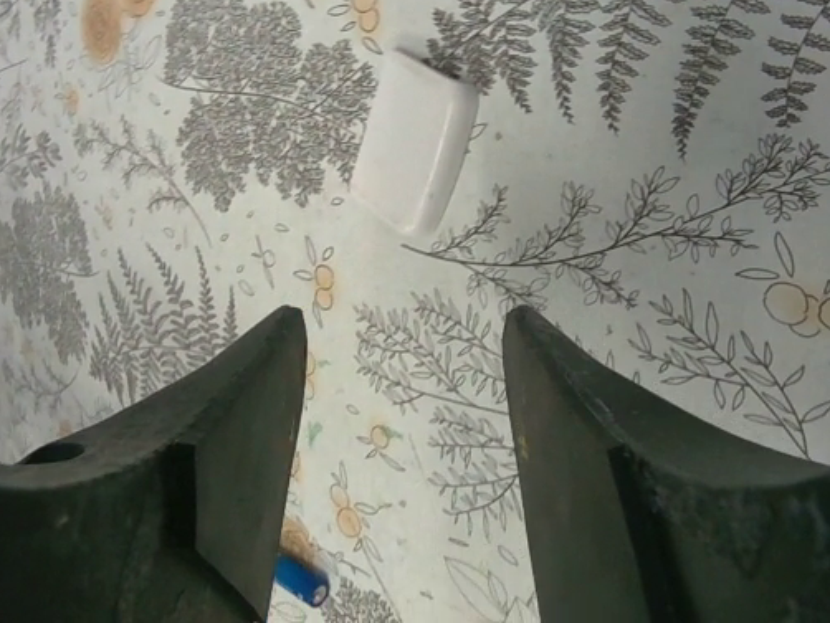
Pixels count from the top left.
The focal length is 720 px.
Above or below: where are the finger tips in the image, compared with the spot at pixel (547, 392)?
above
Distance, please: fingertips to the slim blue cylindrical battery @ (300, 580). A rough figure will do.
around 18 cm
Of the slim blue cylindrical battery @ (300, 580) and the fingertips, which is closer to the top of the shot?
the fingertips
